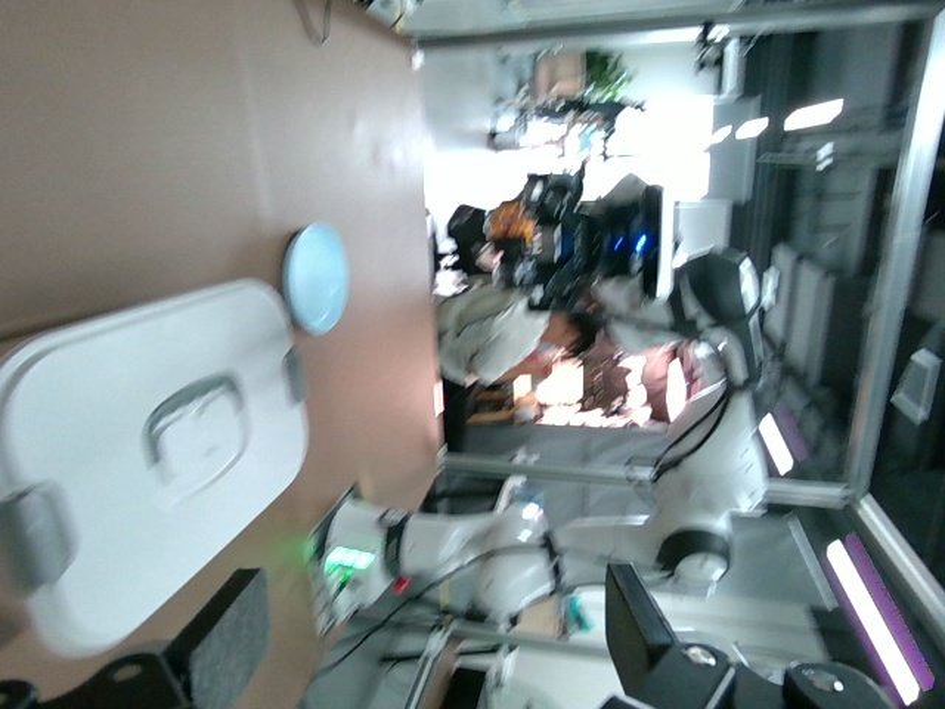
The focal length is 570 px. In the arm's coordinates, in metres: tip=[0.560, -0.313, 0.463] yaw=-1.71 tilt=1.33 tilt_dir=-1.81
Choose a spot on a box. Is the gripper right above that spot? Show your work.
Box: pixel (149, 445)
Going straight down, the gripper lands: left of the picture
Gap right in the picture ≈ 0.219 m
Gap up in the picture ≈ -0.055 m
Picture right, in the arm's axes = (cos(yaw), sin(yaw)) = (cos(-1.71), sin(-1.71)) = (-0.139, -0.990)
Picture up, in the arm's axes = (-sin(yaw), cos(yaw)) = (0.990, -0.139)
Move = gap right * picture right + gap up * picture up = 0.219 * (-0.139, -0.990) + (-0.055) * (0.990, -0.139) = (-0.085, -0.209) m
Target = tip + move = (0.560, -0.313) + (-0.085, -0.209) = (0.475, -0.522) m
Distance to move = sqrt((-0.085)^2 + (-0.209)^2) = 0.226 m
Lined up (within 0.02 m)? 0.226 >= 0.02, so no
